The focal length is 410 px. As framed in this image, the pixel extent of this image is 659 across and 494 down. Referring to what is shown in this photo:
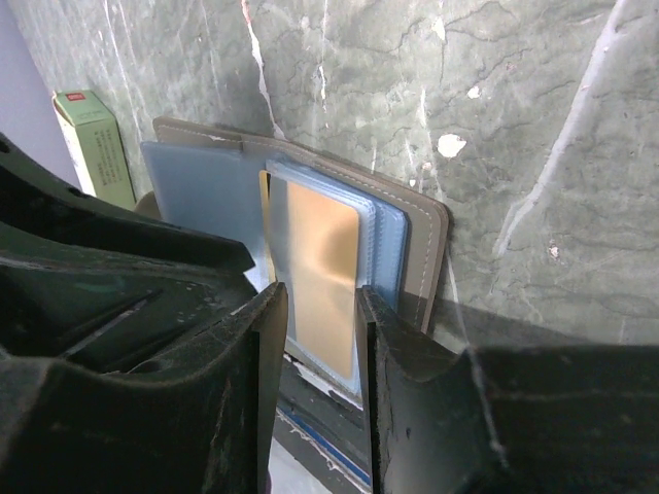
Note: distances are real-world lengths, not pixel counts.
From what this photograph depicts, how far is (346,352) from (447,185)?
0.089 m

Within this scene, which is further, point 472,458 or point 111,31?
point 111,31

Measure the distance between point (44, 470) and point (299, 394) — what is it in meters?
0.256

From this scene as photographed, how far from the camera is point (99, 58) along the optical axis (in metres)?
0.303

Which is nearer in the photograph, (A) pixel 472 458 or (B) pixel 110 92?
(A) pixel 472 458

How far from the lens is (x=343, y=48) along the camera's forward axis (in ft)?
0.405

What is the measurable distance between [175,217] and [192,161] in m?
0.029

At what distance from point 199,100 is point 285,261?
0.101 meters

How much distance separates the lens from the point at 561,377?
3.3 centimetres

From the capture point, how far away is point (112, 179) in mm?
364

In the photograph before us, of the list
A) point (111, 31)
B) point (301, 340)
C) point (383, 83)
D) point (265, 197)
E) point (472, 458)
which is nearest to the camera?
point (472, 458)

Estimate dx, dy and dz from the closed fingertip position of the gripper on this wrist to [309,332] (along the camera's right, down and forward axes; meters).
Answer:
(-0.010, 0.024, 0.036)

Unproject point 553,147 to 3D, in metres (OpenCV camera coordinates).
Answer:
(0.048, -0.022, 0.090)

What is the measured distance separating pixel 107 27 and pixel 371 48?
23.6cm

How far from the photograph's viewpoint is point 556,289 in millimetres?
103

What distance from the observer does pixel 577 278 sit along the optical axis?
0.321ft

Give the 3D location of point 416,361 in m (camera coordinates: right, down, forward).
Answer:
(0.015, 0.023, 0.077)

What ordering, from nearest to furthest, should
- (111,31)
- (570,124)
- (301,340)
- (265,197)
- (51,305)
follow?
(570,124) < (51,305) < (265,197) < (301,340) < (111,31)

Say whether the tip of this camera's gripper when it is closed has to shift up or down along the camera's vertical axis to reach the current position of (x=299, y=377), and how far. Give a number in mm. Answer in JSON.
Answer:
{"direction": "down", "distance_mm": 68}

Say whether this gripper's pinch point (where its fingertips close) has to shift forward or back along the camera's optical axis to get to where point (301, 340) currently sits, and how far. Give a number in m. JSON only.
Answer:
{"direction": "forward", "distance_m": 0.044}

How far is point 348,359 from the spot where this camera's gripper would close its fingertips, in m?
0.041

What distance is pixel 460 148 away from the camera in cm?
10.7

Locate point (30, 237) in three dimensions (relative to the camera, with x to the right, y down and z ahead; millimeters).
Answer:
(-106, -2, 139)

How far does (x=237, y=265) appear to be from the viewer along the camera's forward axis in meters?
0.184

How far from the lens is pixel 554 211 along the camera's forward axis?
95 mm

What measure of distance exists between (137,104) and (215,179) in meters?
0.152

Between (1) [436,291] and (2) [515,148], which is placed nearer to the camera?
(2) [515,148]
